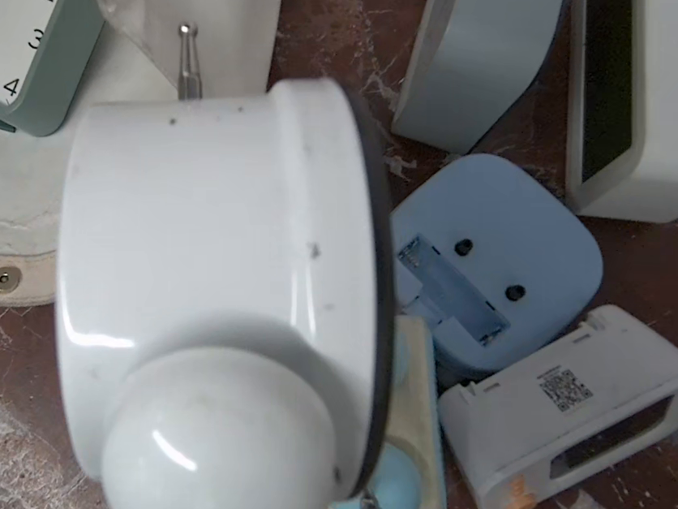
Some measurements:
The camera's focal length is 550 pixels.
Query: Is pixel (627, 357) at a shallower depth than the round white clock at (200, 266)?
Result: no
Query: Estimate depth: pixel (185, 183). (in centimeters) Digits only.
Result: 8.4
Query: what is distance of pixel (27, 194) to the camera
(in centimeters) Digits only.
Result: 28.1
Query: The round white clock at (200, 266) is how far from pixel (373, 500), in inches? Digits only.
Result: 5.8
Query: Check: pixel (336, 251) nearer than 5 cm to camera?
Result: no
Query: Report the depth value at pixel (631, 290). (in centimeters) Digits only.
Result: 33.4
